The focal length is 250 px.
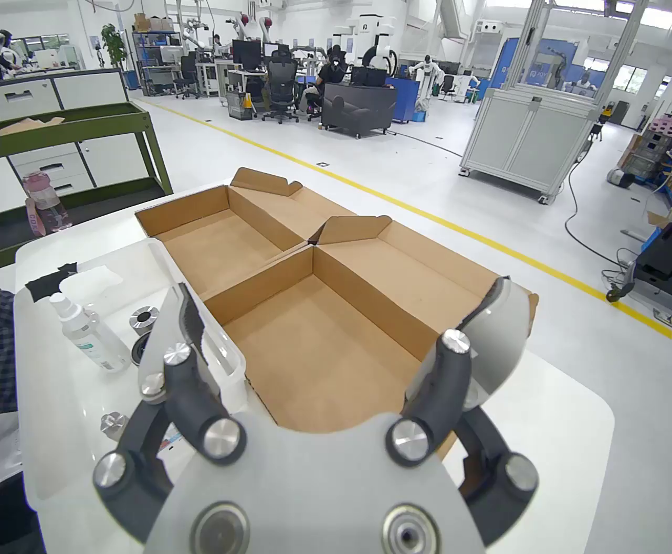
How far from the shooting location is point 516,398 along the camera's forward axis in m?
0.338

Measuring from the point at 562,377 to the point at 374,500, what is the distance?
1.615 feet

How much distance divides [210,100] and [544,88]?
18.706 feet

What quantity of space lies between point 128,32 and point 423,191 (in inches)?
263.17

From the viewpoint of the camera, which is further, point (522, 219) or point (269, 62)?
point (269, 62)

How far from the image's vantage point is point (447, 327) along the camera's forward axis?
0.350 meters

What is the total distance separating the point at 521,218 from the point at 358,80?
2918 mm

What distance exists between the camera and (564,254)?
169.8 cm

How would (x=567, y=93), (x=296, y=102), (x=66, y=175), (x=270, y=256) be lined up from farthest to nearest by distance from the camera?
(x=296, y=102) → (x=567, y=93) → (x=66, y=175) → (x=270, y=256)

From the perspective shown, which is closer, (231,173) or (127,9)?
(231,173)

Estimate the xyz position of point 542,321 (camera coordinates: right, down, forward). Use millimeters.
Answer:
(1097, 273, 1214)

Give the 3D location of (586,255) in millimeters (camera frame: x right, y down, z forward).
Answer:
(1925, -94, 1718)

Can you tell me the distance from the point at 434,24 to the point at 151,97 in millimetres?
6151

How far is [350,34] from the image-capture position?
3395 mm

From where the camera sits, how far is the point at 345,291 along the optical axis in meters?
0.444

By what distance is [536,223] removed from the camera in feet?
6.603

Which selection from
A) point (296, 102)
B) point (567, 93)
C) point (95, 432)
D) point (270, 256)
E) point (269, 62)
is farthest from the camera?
point (296, 102)

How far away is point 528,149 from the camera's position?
7.562ft

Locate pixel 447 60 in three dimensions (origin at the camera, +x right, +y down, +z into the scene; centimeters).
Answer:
(309.0, -534.9, 606.2)

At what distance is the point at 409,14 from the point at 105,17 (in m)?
6.206

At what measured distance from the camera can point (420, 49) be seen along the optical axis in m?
5.443

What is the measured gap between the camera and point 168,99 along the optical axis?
4.954 m
